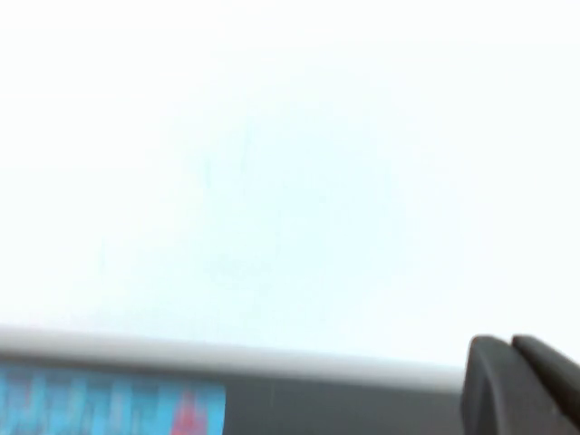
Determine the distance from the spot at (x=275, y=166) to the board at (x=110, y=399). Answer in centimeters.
Approximately 29.0 cm.

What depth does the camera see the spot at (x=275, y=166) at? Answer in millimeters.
Looks like 591 mm.

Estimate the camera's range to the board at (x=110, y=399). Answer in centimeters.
About 54.4 cm.

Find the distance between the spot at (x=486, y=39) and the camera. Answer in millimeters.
Depth: 557 mm.

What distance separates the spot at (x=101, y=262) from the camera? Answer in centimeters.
About 62.8 cm.

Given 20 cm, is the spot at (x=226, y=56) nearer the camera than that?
No.

